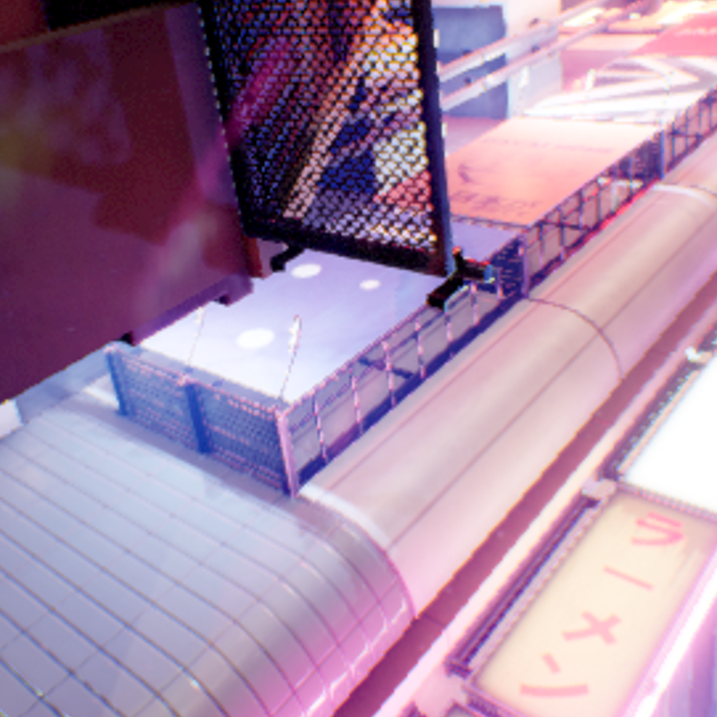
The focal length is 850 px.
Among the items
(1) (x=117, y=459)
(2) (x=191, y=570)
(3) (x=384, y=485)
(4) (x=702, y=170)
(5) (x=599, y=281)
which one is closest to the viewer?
(2) (x=191, y=570)

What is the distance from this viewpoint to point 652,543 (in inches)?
382

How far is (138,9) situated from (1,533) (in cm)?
618

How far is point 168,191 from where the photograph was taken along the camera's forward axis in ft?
12.3

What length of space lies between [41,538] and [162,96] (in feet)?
19.4

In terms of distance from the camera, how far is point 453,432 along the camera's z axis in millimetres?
9042

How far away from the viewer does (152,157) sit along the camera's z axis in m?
3.64

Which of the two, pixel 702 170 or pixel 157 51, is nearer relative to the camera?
pixel 157 51

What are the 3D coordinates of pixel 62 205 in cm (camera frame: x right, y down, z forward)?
(-121, -64, 335)

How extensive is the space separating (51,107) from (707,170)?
1330 centimetres

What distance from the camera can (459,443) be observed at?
896 cm

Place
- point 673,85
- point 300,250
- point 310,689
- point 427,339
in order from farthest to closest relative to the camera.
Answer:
point 673,85
point 427,339
point 310,689
point 300,250

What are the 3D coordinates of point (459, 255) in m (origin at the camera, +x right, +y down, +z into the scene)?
(0.42, -0.45, 3.60)

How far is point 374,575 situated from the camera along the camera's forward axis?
307 inches

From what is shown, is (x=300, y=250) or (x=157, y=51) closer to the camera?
(x=157, y=51)

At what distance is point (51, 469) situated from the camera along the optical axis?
9214 millimetres

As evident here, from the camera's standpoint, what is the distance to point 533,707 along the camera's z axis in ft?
26.8

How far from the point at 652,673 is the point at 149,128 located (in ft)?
24.1

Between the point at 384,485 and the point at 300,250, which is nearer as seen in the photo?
the point at 300,250

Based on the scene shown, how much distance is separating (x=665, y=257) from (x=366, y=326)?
5316 millimetres

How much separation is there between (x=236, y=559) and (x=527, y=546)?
311 centimetres

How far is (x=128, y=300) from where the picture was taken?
3.74 metres

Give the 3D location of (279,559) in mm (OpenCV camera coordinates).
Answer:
(-717, 1737, 7670)
